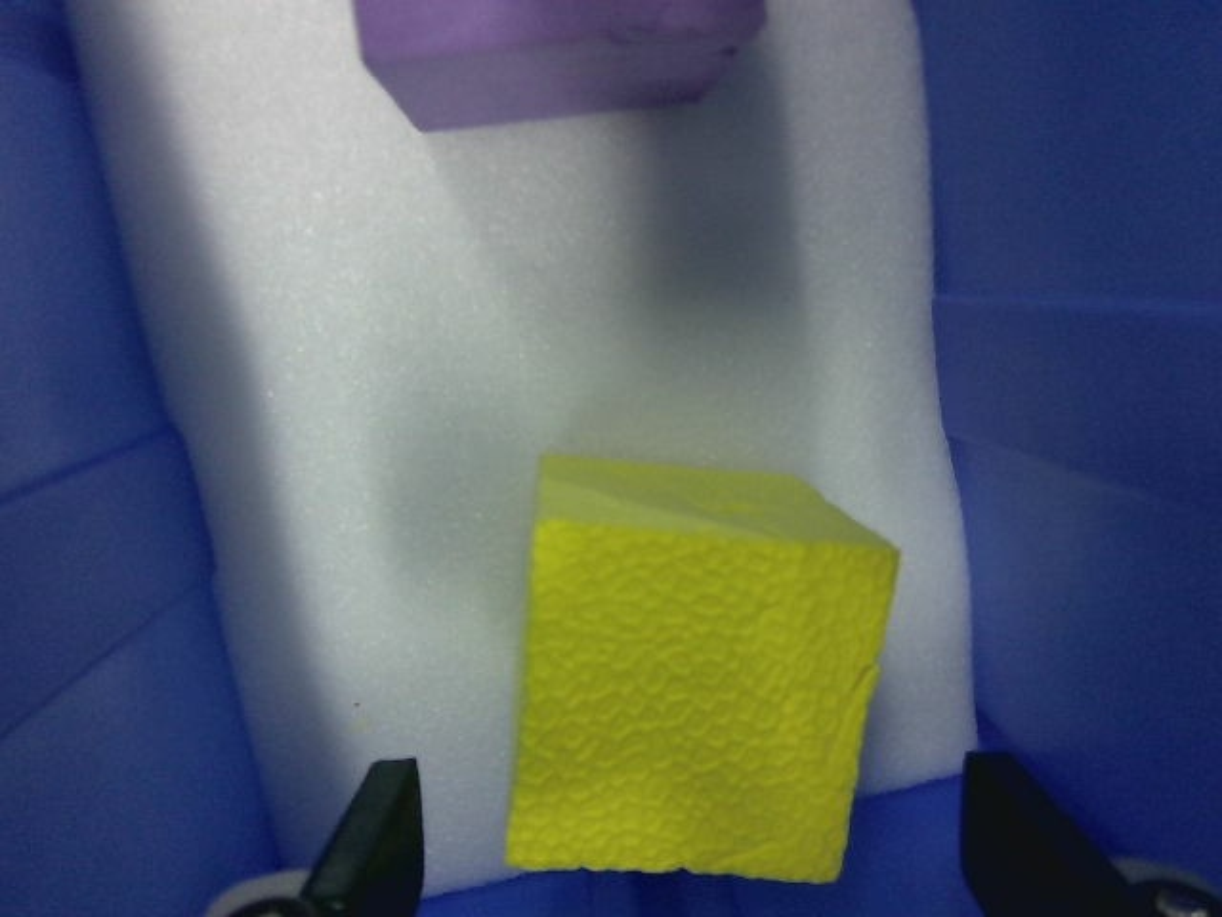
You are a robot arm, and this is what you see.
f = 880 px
- Quick question, how long is the yellow block? No need to be exact. Tell me briefly.
- My estimate is 8 cm.
- Compared to 10 cm, is the yellow block wider? Reply YES or NO.
- NO
- How far away from the viewer does the yellow block sit? No need to be exact. Tell me briefly.
- Roughly 15 cm.
